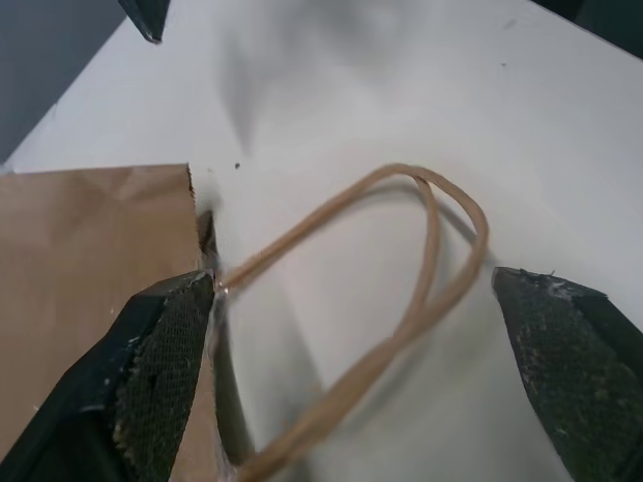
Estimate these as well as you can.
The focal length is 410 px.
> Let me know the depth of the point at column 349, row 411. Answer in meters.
Its depth is about 0.112 m.
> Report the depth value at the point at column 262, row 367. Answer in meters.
About 0.137 m from the camera.
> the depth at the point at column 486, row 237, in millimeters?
Around 109 mm.
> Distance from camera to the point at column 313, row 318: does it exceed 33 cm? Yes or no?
No.
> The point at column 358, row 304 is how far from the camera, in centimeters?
Somewhere near 12.6 cm.
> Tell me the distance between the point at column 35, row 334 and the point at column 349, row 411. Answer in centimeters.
~11.1 cm
